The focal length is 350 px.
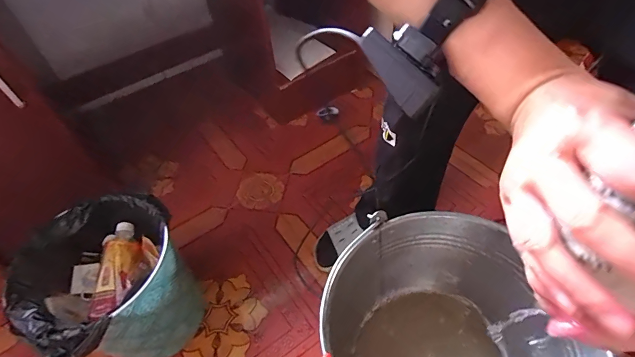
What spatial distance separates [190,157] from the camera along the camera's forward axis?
106.4 cm

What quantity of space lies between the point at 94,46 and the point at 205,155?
544 millimetres

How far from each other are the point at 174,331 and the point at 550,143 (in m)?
0.692

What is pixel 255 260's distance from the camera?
821mm

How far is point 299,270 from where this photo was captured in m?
0.790

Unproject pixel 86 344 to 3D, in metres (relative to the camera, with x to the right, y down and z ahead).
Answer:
(-0.316, 0.228, 0.474)

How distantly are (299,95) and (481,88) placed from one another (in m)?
0.963

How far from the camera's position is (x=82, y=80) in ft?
3.355

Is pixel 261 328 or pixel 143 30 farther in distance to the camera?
pixel 143 30

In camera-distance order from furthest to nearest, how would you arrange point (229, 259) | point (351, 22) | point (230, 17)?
point (230, 17) > point (351, 22) > point (229, 259)

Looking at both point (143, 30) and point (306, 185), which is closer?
point (306, 185)

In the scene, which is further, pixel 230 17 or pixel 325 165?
pixel 230 17

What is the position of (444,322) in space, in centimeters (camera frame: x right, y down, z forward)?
(22.2, 25.2, 60.6)

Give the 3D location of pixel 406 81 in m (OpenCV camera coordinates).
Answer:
(0.065, -0.070, 0.259)

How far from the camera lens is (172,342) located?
2.164ft

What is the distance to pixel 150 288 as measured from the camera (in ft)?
1.781

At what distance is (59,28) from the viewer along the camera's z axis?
1.047 metres

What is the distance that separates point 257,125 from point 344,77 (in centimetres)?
34.8

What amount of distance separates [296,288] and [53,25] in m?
1.026

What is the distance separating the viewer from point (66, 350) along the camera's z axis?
1.578ft

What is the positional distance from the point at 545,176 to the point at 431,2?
14.6cm

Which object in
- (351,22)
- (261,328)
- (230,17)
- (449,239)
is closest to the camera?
(449,239)

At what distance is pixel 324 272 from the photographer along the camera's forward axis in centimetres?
78.1
